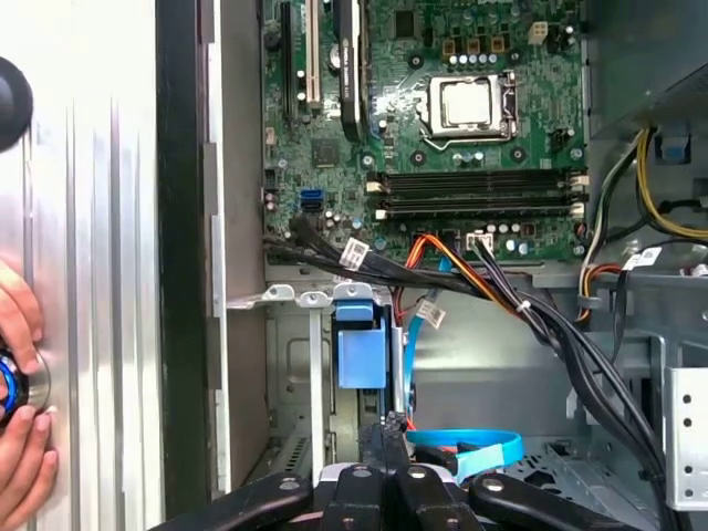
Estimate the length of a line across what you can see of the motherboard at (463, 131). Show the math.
True size ≈ 24.3 cm
Endpoints: (264, 131), (583, 131)
Size in the image = 583 - 264 = 319 px
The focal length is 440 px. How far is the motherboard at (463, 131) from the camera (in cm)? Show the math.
Distance = focal length × true size / size in the image = 440 × 24.3 / 319 = 33.5 cm
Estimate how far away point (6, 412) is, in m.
0.340
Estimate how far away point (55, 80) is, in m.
0.369
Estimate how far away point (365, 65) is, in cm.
27.1
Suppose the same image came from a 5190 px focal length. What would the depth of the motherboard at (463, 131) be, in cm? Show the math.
Distance = focal length × true size / size in the image = 5190 × 24.3 / 319 = 395.4 cm
